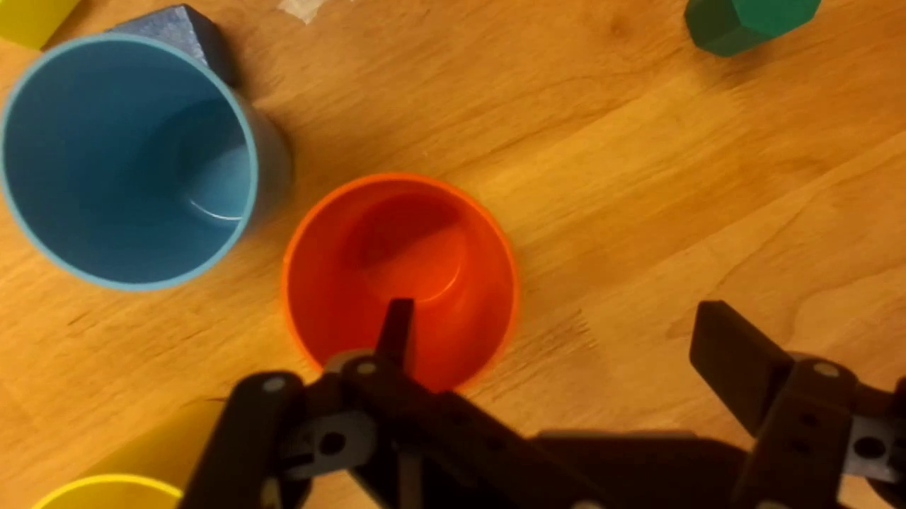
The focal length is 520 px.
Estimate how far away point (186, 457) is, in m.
0.199
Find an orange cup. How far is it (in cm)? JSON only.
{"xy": [408, 262], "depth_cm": 24.9}
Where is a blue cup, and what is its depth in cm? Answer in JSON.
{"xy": [127, 162], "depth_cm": 21.0}
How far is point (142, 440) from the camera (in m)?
0.210
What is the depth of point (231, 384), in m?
0.259
